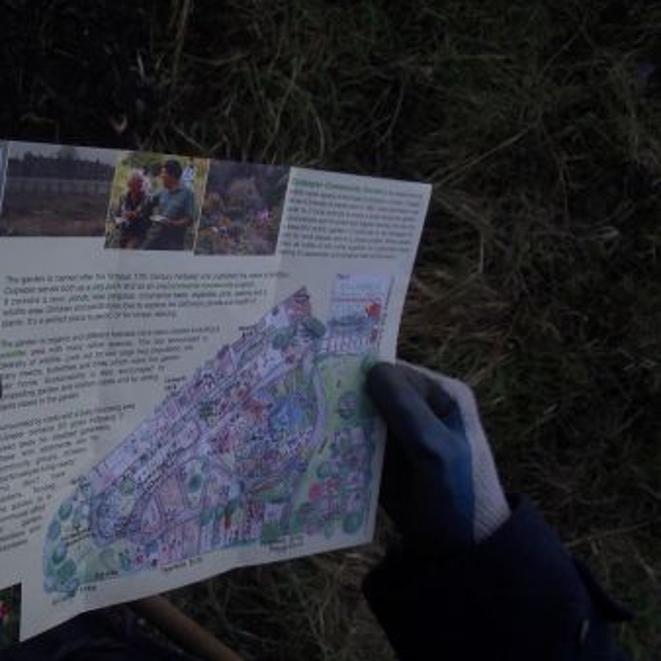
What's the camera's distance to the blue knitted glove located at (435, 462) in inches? 27.0
